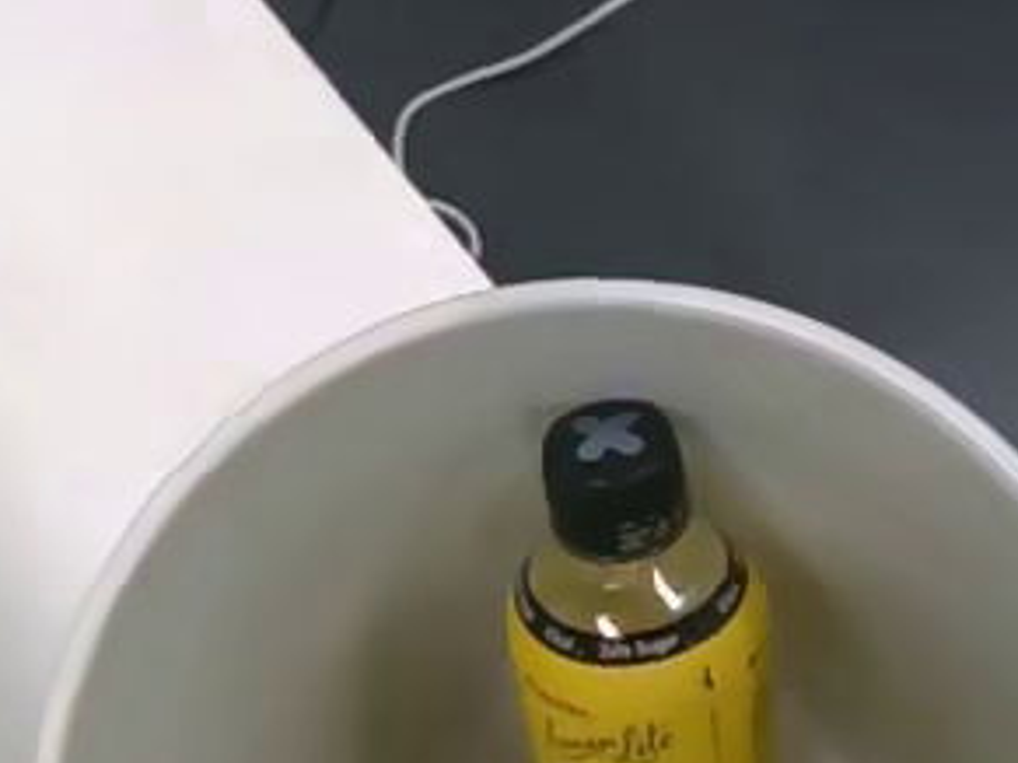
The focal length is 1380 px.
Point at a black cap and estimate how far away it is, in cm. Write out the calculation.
Pixel: (603, 477)
Endpoints: (601, 401), (628, 559)
Size in the image = √((628 − 601)² + (559 − 401)²) = 160 px
Physical size ≈ 3.5 cm
Distance = focal length × physical size / size in the image = 1380 × 3.5 / 160 = 30.2 cm
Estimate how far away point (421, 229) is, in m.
0.548
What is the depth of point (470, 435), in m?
0.317
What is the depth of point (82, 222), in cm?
58.0
